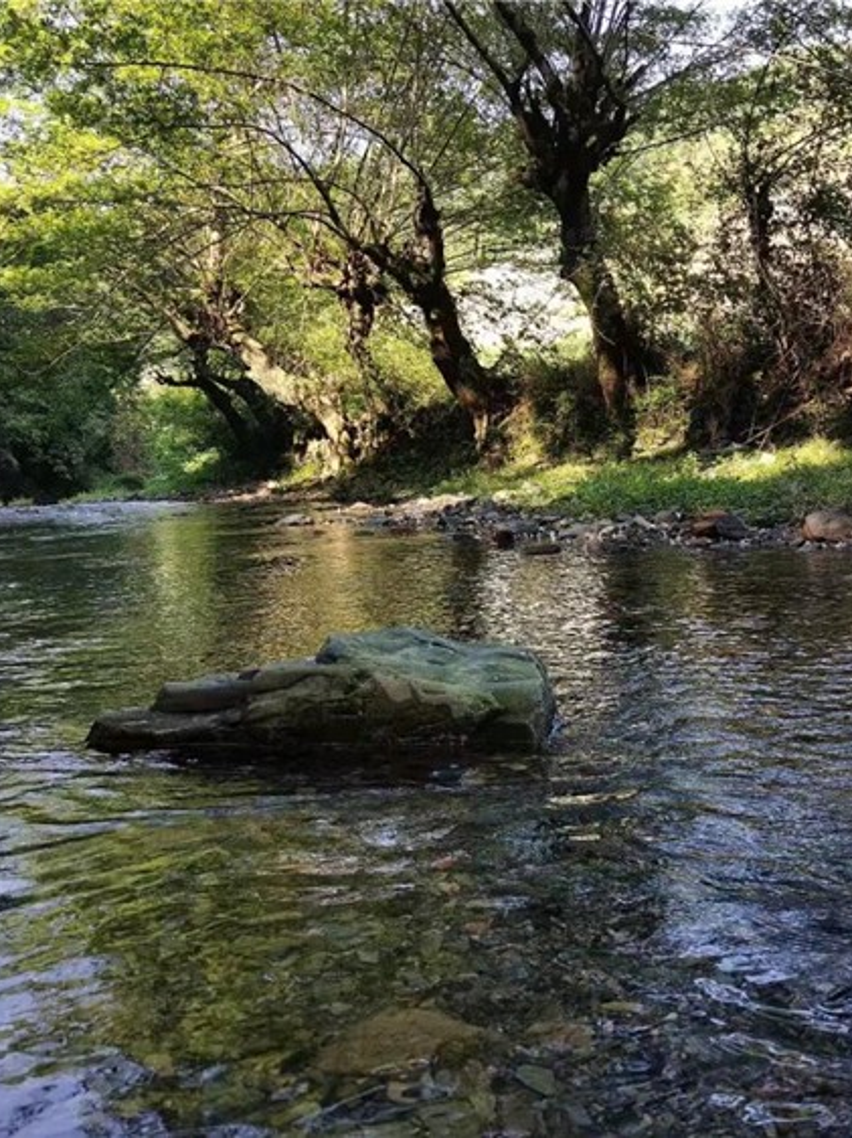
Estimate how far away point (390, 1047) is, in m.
2.49
